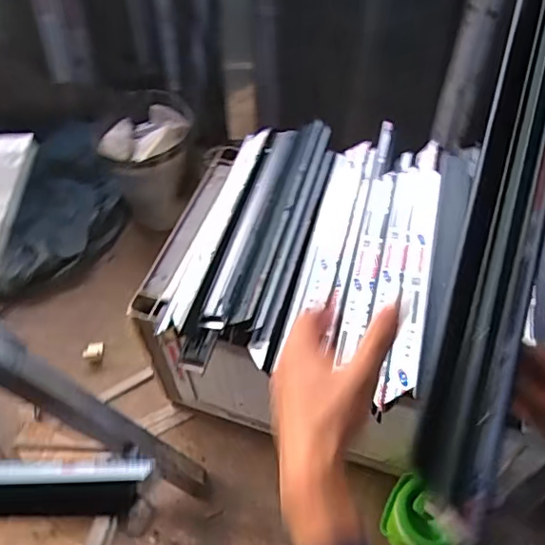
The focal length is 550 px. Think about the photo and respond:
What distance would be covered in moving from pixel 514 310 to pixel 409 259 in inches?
24.39

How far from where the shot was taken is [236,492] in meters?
1.375

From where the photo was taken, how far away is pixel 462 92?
1532 millimetres

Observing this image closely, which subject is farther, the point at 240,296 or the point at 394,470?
the point at 394,470

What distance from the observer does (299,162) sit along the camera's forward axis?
3.983 feet

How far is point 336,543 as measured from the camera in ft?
1.146

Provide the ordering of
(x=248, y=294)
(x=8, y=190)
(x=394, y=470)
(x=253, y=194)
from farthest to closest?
(x=394, y=470) > (x=253, y=194) > (x=248, y=294) > (x=8, y=190)

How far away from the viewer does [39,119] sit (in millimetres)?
1915

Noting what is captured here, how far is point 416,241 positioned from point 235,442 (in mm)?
699

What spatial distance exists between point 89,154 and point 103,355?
59.3cm

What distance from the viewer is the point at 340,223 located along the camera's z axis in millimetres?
1178

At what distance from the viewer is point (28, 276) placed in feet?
5.450

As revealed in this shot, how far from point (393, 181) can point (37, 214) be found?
109.9 cm

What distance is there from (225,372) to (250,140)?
56.3 centimetres

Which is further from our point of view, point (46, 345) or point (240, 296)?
point (46, 345)

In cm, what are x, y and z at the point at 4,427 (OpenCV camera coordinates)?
(-65.2, 37.1, 137.5)

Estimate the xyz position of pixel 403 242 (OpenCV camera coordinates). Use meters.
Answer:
(0.265, -0.064, 1.112)

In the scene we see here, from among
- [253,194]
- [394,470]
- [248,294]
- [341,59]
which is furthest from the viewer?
[341,59]

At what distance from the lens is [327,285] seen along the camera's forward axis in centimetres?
110.4

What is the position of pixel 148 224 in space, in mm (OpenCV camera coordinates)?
(-408, -160, 1800)

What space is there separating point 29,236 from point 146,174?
1.488ft

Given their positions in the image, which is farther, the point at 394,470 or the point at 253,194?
the point at 394,470

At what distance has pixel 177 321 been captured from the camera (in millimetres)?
1058
